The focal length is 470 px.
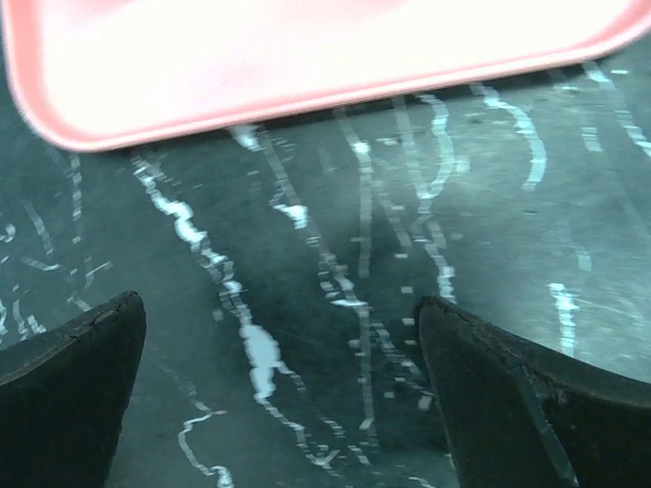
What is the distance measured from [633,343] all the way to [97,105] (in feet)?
0.653

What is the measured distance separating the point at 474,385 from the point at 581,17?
0.113 metres

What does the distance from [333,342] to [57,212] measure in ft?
0.394

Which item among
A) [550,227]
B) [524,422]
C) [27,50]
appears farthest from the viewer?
[27,50]

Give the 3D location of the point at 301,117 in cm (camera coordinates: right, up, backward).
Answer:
(-0.8, 4.3, -16.0)

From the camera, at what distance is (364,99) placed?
0.148 m

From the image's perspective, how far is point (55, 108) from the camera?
6.79 inches

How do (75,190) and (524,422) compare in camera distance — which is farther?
(75,190)

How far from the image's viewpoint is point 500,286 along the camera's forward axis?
0.151 metres

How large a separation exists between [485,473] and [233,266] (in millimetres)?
101

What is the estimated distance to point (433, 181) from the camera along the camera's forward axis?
153mm

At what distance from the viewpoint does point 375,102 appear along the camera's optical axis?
0.155 metres

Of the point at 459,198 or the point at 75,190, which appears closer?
the point at 459,198

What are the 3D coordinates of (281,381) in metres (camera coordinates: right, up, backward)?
(-0.016, -0.049, -0.164)

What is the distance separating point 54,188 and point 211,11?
9.2 centimetres

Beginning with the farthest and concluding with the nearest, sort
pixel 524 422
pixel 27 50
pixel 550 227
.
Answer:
pixel 27 50, pixel 550 227, pixel 524 422

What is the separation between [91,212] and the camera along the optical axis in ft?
0.572

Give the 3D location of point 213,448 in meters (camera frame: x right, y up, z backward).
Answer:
(-0.042, -0.077, -0.169)

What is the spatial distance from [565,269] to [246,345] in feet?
0.354

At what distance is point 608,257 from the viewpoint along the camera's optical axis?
145 millimetres

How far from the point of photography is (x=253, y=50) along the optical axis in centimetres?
15.9

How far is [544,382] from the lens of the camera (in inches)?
3.28

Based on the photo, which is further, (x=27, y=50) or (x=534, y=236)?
(x=27, y=50)
